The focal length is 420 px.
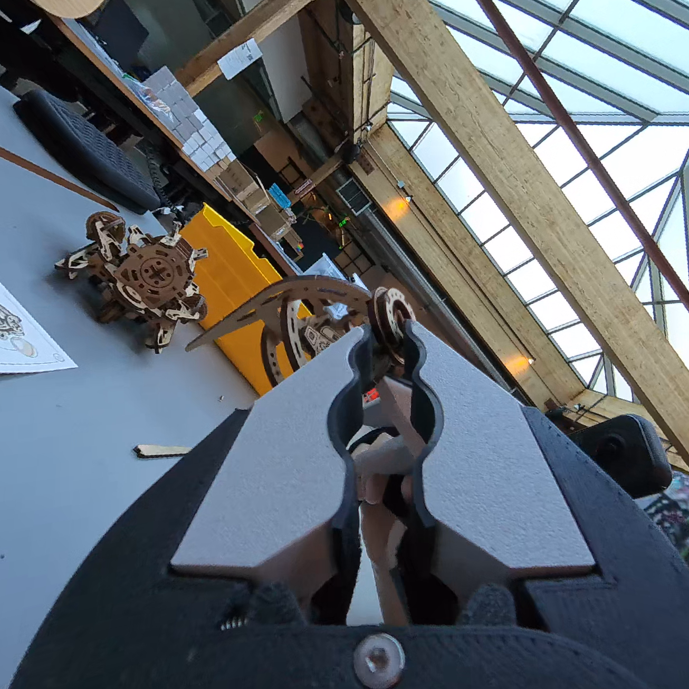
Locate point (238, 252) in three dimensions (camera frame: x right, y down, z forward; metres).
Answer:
(-0.123, -0.107, 0.541)

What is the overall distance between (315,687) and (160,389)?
343 mm

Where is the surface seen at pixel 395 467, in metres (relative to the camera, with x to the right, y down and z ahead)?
(0.027, 0.062, 0.206)

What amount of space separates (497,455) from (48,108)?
2.176 ft

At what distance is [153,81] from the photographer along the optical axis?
305.5cm

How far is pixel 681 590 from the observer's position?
0.054 meters

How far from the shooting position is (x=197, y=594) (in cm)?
6.2

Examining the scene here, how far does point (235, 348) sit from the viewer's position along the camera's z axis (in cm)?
55.2

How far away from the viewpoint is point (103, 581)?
0.065 m

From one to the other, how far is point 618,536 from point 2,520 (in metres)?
0.215

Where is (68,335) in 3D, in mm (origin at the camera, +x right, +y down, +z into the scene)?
(-182, -3, 311)

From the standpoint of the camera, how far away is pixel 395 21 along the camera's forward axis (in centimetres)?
431.3

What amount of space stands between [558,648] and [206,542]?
5.3 cm

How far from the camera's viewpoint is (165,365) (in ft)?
1.299

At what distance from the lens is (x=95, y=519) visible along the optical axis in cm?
21.5

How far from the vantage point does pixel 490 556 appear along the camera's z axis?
0.200 feet

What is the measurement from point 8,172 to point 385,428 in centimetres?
40.8
